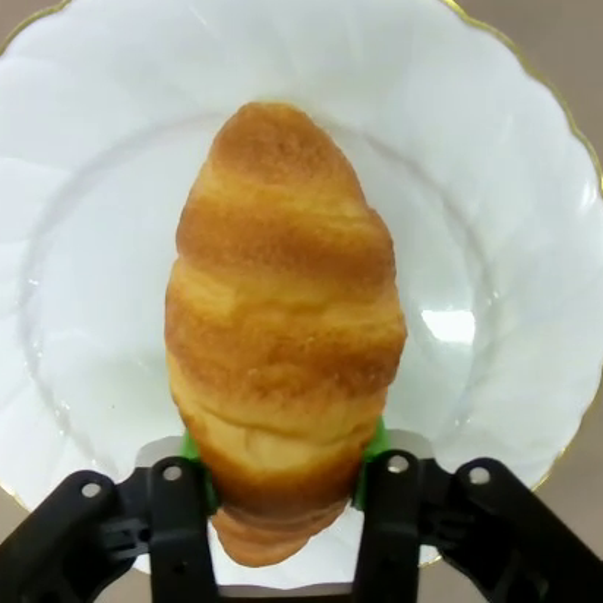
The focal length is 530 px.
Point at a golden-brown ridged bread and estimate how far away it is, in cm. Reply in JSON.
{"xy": [286, 324], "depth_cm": 9.9}
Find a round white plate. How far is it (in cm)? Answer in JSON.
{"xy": [69, 150], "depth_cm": 12.6}
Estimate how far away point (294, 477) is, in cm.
10.3
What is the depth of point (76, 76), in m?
0.12
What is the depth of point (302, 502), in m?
0.11
